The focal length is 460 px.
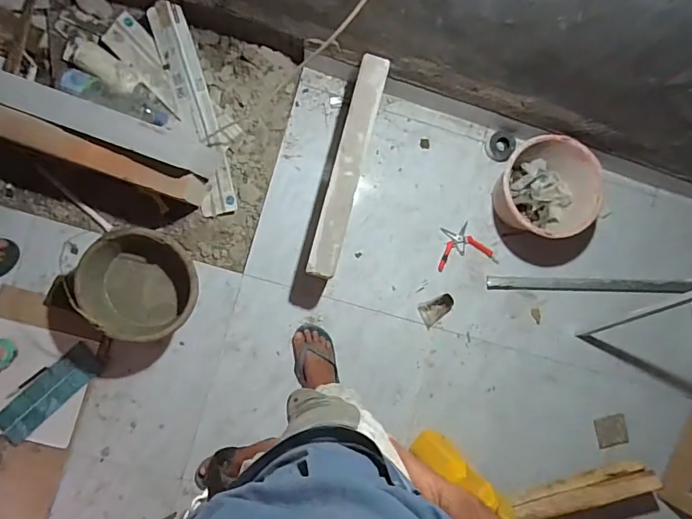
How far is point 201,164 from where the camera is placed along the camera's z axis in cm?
138.5

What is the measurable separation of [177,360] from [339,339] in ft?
1.550

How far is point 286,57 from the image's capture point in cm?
146.0

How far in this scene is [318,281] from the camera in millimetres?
1385

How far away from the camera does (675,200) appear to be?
1.491 metres

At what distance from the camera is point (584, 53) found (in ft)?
3.503

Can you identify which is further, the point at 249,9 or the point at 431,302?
the point at 431,302

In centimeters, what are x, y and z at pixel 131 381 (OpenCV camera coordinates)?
(-61.9, 35.2, 133.0)

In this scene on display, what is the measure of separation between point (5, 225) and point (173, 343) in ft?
2.017

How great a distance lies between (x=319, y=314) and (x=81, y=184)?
80.5 centimetres

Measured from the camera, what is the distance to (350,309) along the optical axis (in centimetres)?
139.9

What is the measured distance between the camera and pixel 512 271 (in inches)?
57.87

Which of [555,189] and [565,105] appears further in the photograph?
[555,189]

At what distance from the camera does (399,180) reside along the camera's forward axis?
1455mm

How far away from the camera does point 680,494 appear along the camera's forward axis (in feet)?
4.782

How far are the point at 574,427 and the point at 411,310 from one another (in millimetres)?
647

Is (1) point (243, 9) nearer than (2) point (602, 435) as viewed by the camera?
Yes

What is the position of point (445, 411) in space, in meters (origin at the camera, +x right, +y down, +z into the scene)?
(0.307, 0.468, 1.425)

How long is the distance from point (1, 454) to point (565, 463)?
1.646 metres

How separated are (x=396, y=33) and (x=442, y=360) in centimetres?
93.7

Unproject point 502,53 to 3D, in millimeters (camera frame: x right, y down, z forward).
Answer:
(389, -512, 1151)
